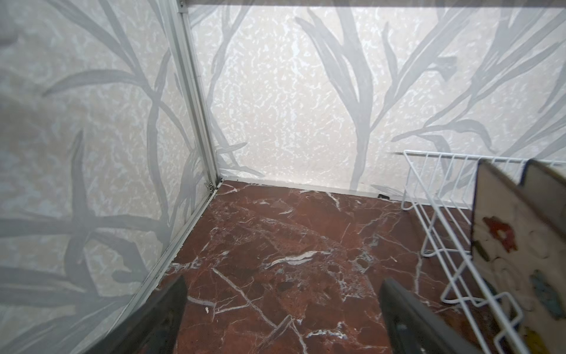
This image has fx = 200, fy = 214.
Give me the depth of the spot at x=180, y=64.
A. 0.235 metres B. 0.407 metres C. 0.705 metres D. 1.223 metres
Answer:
B
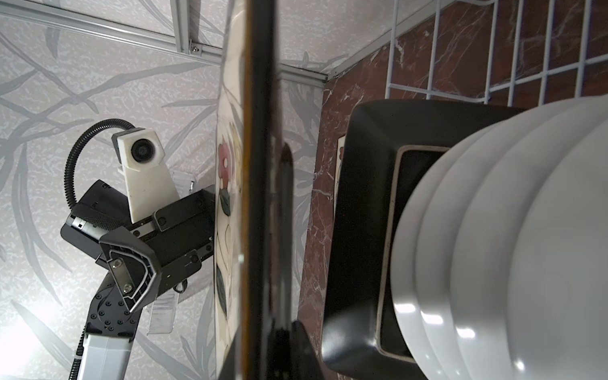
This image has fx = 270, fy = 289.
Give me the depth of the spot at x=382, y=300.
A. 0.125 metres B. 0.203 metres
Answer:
B
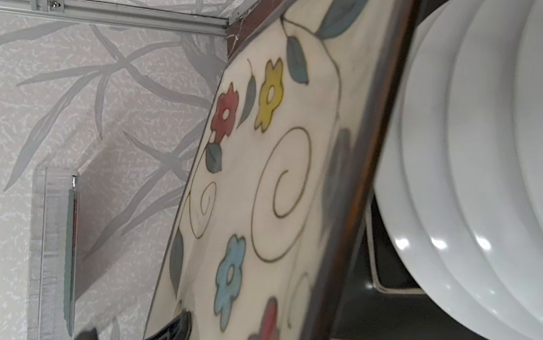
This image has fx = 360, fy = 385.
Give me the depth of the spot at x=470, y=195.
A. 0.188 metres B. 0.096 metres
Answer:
A
